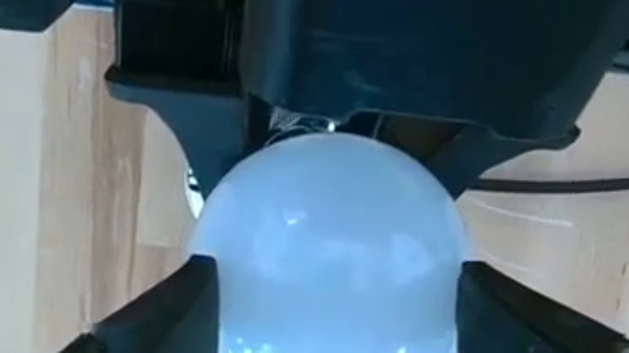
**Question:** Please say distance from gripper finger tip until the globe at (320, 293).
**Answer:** 0.5 centimeters.

